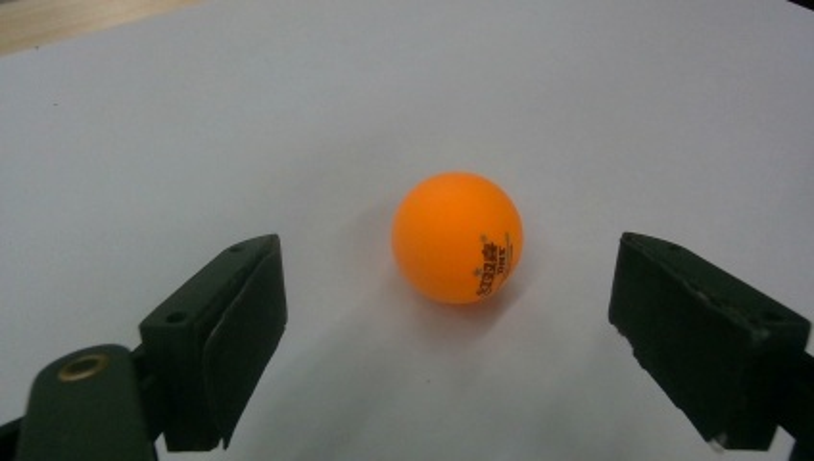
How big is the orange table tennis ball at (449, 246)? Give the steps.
Actual size ≈ 3.7 cm
Endpoints: (418, 288), (495, 185)
Size in pixels = √((495 − 418)² + (288 − 185)²) = 129 px
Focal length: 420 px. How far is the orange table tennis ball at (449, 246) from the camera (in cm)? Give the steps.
Depth = focal length × actual size ÷ size in pixels = 420 × 3.7 ÷ 129 = 12.0 cm
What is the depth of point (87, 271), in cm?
13.7
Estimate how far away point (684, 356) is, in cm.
7.3
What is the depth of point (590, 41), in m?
0.239
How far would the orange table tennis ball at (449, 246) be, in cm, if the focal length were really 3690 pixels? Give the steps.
Depth = focal length × actual size ÷ size in pixels = 3690 × 3.7 ÷ 129 = 105.8 cm
